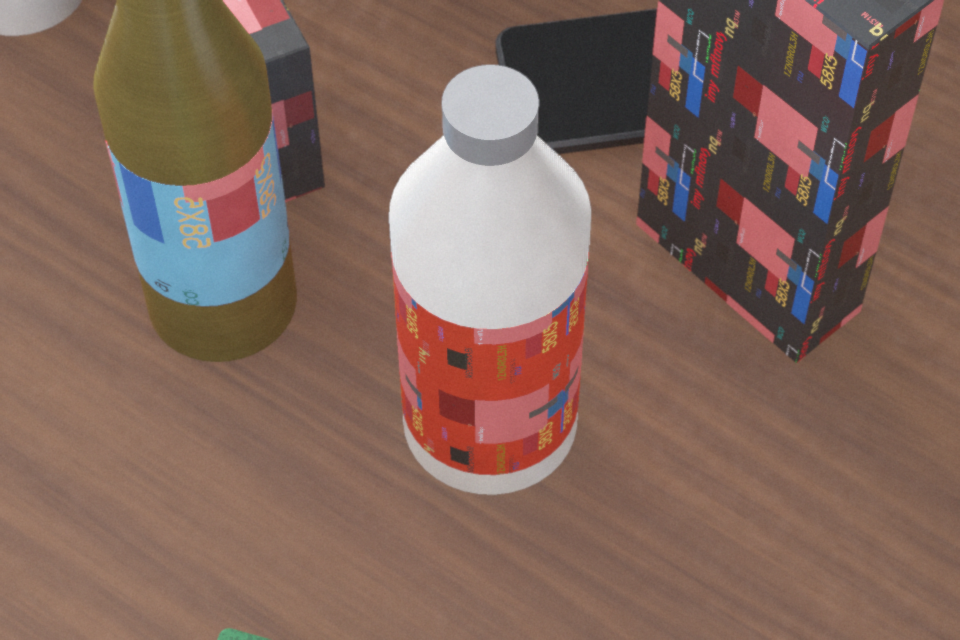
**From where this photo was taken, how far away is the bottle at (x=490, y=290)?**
68 cm.

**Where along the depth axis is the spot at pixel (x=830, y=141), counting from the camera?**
71 cm.

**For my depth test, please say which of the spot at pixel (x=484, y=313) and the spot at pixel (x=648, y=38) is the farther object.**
The spot at pixel (x=648, y=38).

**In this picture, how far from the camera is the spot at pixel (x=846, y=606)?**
76 cm.

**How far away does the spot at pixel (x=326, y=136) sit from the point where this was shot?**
88 cm.

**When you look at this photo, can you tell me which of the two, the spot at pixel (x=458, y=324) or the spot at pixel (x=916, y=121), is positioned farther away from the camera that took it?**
The spot at pixel (x=916, y=121).

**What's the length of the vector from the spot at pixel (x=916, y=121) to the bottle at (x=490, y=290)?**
29 cm.

